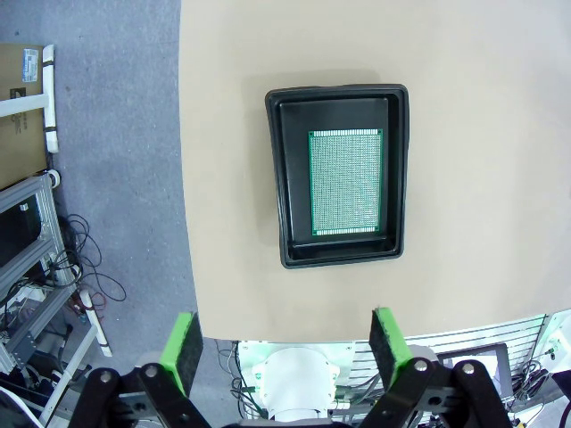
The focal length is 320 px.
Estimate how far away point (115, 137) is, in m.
1.191
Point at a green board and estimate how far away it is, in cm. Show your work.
Pixel: (345, 156)
Edges: (311, 183), (381, 180)
Apparent size = sqrt((381 - 311)^2 + (183 - 180)^2) = 70 px
Physical size: about 8.0 cm
Distance from the camera = focal length * physical size / apparent size = 320 * 8.0 / 70 = 36.6 cm
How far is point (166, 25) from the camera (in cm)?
101.3
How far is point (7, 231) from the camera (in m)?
0.952
